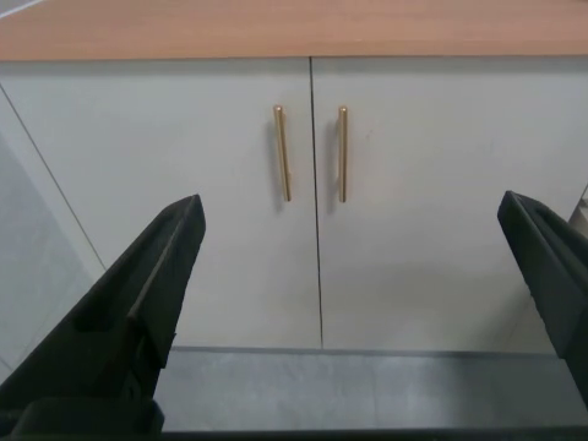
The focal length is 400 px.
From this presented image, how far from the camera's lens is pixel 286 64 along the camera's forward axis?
1.581 ft

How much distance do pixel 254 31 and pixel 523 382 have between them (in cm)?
94.9

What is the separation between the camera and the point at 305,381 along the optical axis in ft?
3.099

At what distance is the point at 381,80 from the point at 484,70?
0.398 ft

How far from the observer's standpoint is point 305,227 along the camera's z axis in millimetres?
651

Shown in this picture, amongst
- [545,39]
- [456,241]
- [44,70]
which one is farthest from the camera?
[456,241]

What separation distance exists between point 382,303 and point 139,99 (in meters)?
0.540

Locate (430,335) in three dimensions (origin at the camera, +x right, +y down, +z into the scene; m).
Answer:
(0.292, 0.243, 0.827)

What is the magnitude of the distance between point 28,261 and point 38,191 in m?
0.106

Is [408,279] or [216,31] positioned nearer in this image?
[216,31]

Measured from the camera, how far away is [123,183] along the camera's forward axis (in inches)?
24.78

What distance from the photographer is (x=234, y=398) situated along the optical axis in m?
0.931

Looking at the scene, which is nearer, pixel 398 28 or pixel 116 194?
pixel 398 28

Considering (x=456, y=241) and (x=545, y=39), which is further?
(x=456, y=241)

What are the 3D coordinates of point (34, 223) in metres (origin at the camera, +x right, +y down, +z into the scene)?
(-0.387, 0.005, 0.631)

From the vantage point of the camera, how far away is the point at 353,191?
0.596 meters

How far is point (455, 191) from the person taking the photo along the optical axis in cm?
57.9

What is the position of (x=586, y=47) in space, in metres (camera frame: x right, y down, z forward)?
(0.327, -0.194, 0.421)

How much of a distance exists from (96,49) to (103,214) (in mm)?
278

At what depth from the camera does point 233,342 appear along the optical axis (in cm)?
89.4

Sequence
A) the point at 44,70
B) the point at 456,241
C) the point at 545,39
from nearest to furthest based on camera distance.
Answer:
the point at 545,39
the point at 44,70
the point at 456,241

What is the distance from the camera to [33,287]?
63.2 centimetres

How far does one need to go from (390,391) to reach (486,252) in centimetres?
44.2
